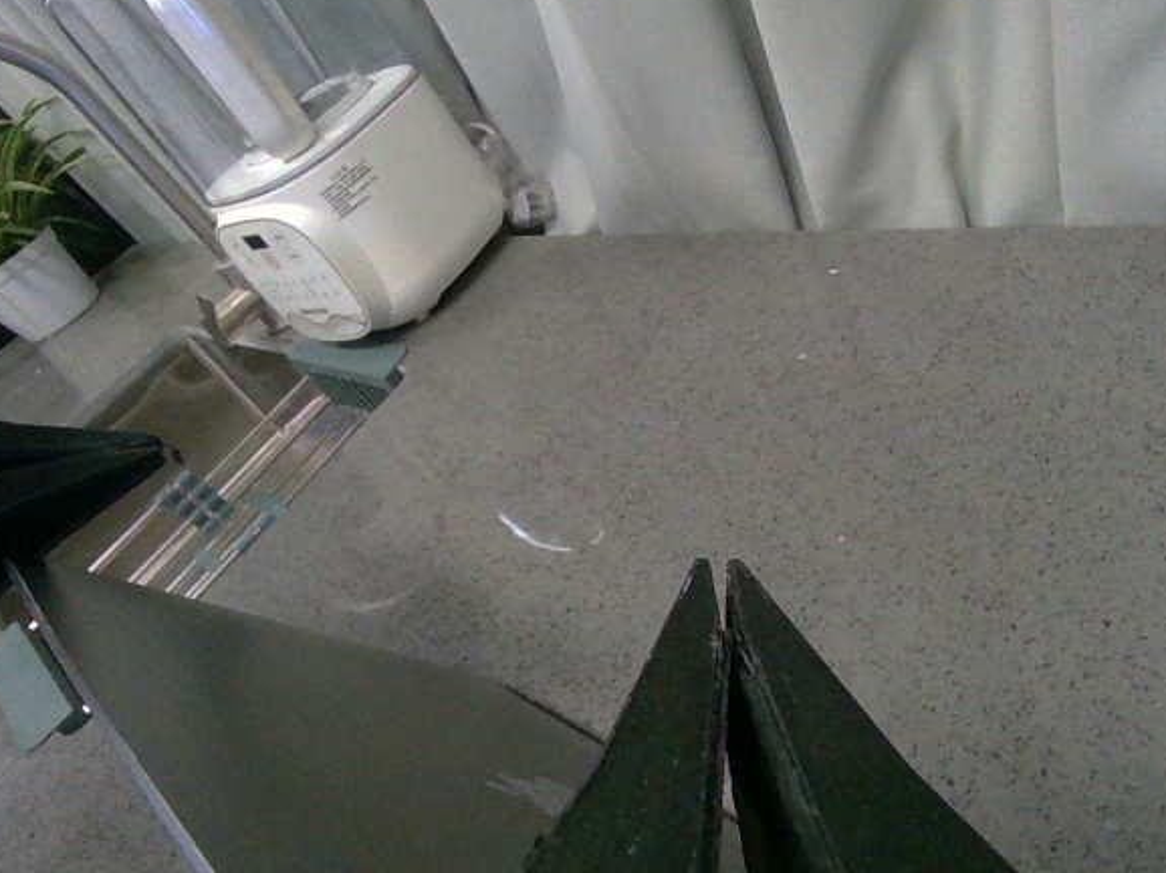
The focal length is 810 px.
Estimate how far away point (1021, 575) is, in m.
0.317
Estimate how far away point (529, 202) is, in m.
0.780
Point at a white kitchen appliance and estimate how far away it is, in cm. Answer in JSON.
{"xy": [220, 17], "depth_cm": 57.2}
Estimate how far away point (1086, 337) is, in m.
0.387
